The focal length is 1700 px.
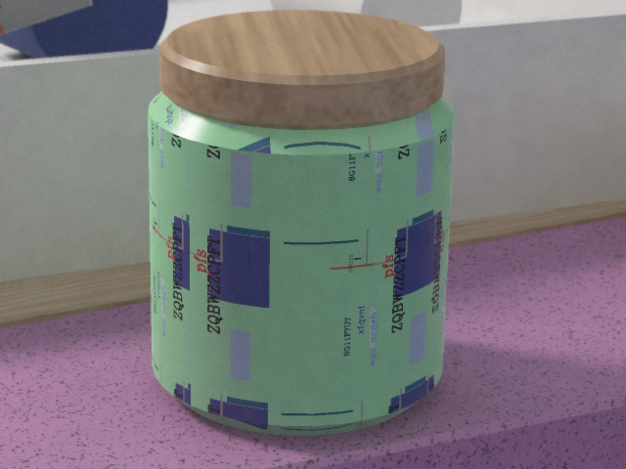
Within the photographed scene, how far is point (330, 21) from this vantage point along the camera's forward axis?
1.638 feet

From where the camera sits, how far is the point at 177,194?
464mm

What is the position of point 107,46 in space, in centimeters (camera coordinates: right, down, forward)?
(-9.2, -8.4, 76.1)

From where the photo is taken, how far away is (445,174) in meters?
0.47

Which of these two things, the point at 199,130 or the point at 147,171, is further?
the point at 147,171

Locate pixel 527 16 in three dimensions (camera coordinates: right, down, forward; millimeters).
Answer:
(119, -121, 942)

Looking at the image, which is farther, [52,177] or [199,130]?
[52,177]

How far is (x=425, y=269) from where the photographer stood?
475 mm

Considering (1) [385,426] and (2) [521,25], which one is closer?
(1) [385,426]

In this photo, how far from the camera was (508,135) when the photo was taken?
640 mm

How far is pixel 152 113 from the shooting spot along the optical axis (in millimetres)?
475

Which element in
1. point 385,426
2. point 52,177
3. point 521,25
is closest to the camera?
point 385,426

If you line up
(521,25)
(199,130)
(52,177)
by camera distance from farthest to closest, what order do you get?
1. (521,25)
2. (52,177)
3. (199,130)

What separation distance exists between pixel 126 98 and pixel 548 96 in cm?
16.6

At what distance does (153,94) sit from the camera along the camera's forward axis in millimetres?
578

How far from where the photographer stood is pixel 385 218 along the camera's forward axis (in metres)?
0.46

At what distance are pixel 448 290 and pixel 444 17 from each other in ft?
0.82

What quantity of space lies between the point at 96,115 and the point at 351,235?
0.493ft

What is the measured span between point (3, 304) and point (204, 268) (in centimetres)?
12.1

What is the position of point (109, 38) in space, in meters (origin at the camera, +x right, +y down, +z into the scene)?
(-0.091, -0.088, 0.760)

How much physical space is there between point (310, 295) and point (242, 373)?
1.22 inches

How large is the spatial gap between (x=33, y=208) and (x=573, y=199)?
0.21 m

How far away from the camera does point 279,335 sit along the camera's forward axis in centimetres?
46.2
